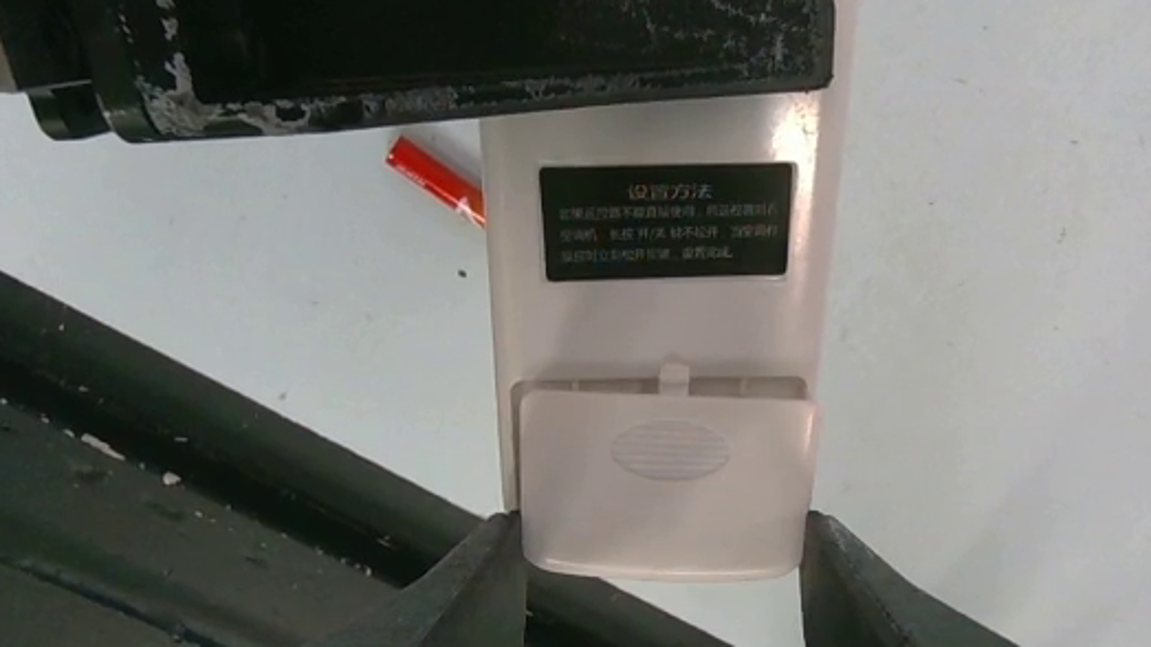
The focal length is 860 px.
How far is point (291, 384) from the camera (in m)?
0.309
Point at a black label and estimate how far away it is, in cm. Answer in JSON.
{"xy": [621, 223], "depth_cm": 12.9}
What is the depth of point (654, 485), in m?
0.146
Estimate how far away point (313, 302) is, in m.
0.299
